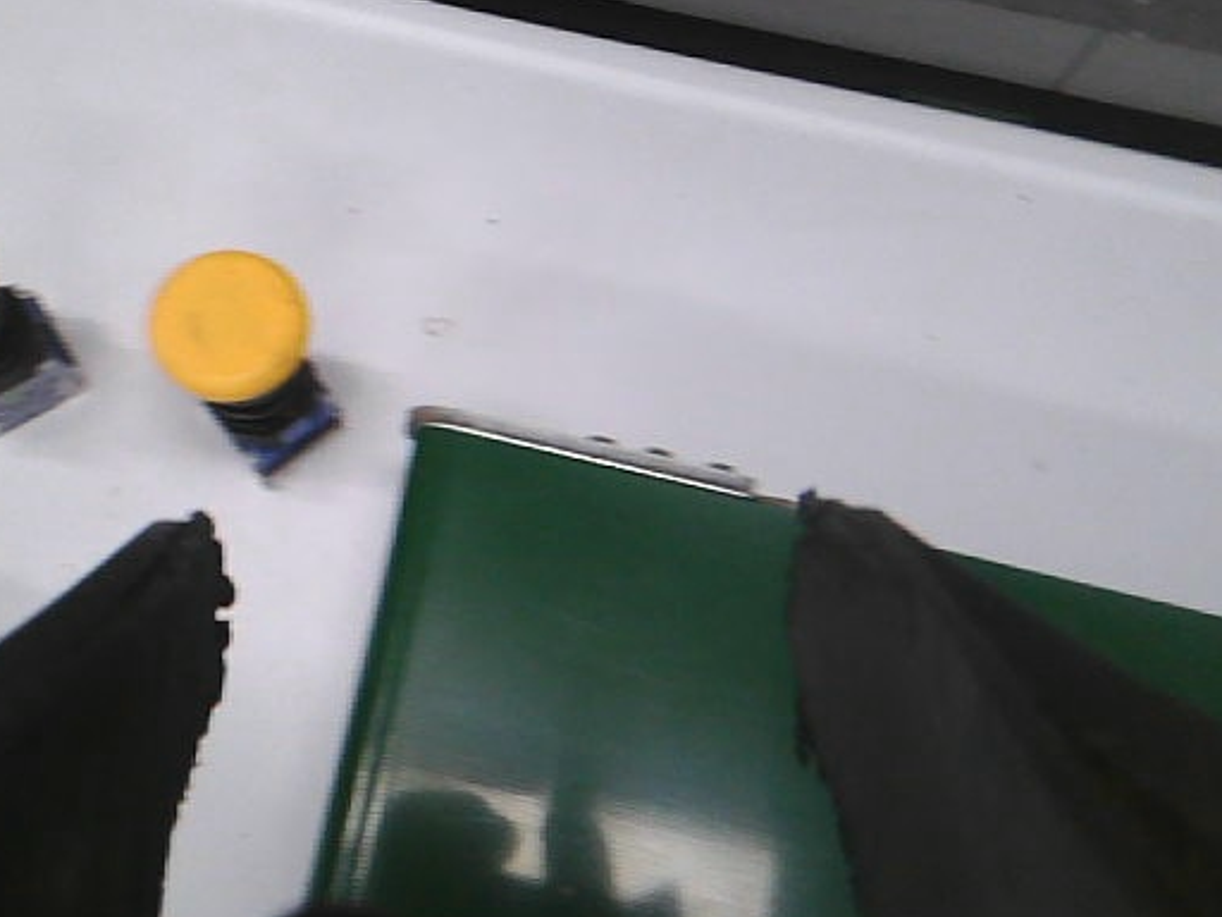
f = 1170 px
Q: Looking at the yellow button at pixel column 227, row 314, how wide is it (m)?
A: 0.036m
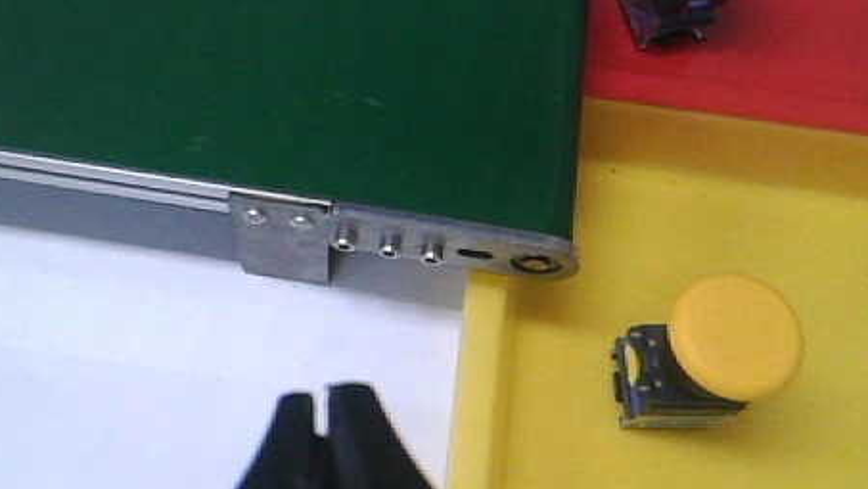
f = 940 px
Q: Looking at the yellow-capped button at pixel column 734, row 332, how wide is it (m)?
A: 0.037m
